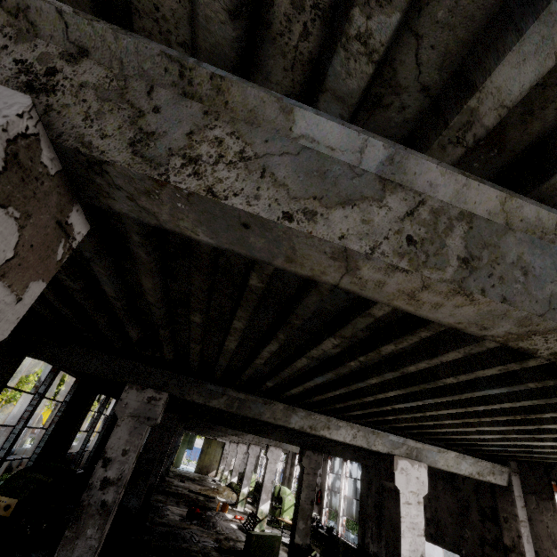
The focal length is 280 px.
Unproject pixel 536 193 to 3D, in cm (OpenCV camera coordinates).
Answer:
(117, -38, 129)

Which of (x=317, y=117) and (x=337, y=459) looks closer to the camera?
(x=317, y=117)

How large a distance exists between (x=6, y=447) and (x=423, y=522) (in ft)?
32.1

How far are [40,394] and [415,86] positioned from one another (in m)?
10.3

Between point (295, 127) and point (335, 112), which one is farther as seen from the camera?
point (335, 112)

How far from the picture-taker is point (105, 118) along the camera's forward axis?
3.05 ft

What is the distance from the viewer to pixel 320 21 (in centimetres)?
108

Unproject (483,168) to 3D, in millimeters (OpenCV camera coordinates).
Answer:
(1016, -544, 1410)

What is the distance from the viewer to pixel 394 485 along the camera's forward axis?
6190mm

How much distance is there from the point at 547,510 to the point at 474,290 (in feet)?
29.1

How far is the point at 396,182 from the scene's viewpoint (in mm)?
1082

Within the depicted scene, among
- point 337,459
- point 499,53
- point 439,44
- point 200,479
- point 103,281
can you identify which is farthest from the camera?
point 337,459

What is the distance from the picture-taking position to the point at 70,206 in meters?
1.06

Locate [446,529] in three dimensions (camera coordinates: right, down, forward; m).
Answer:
(4.90, 7.33, 8.30)

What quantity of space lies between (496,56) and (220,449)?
4308cm

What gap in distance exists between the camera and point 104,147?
0.92 m

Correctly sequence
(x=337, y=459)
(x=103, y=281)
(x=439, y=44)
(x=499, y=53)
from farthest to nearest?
(x=337, y=459) > (x=103, y=281) > (x=439, y=44) > (x=499, y=53)

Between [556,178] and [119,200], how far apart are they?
1.79 m

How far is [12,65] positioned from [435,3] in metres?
1.41

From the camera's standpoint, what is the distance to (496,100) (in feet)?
3.39

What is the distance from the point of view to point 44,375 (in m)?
7.89

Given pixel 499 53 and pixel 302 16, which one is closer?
pixel 499 53

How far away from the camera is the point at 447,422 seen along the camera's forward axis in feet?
17.1
